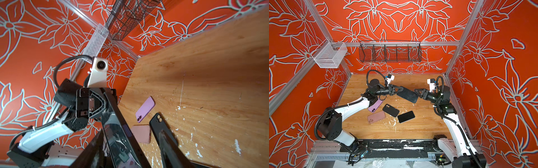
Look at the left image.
How should I move, left or right, to get my gripper in line with the pink case at 142,135?
To line up with the pink case at 142,135, the gripper must shift right.

In the wrist cam view, is the pink case at 142,135 up or down from where the gripper points, and by how much?
In the tool frame, the up-or-down offset from the tool line to the pink case at 142,135 is 342 millimetres down.

Advance the TCP 190 millimetres along its approach direction: would it remain short of the pink case at 142,135? (yes/no)
yes

